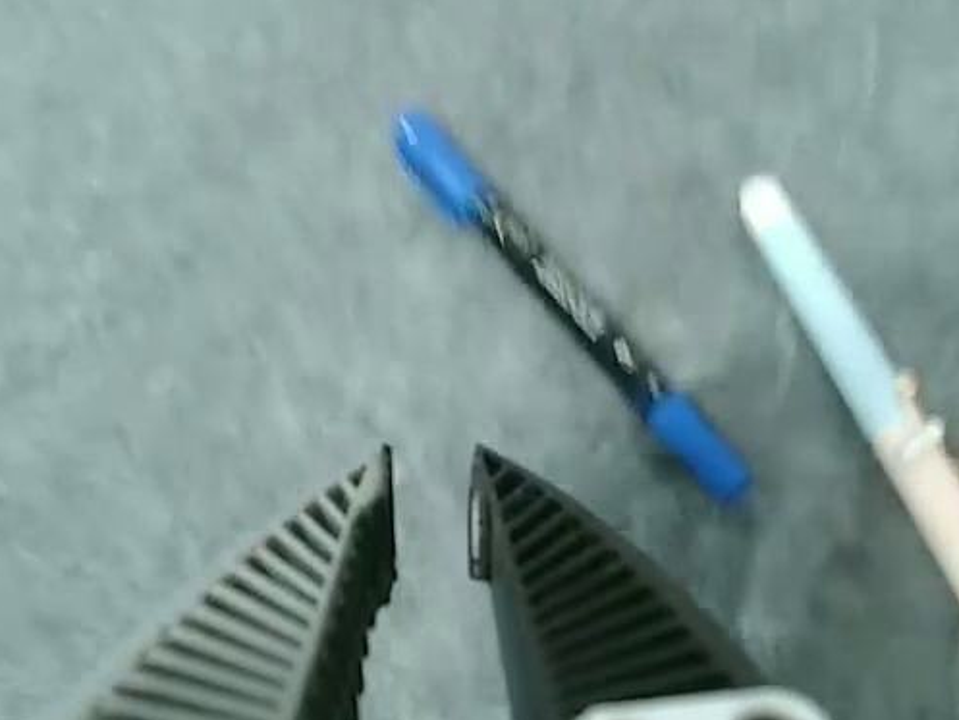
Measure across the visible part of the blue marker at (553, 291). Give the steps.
True span ≈ 13.0 cm
Edges: (397, 118), (741, 499)
Apparent span = √((741 − 397)² + (499 − 118)²) = 513 px
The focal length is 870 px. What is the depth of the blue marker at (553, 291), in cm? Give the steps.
Distance from the camera = focal length × true span / apparent span = 870 × 13.0 / 513 = 22.0 cm
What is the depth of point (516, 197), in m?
0.231
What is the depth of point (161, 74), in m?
0.272
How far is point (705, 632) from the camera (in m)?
0.093
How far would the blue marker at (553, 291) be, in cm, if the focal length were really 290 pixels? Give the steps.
Distance from the camera = focal length × true span / apparent span = 290 × 13.0 / 513 = 7.3 cm
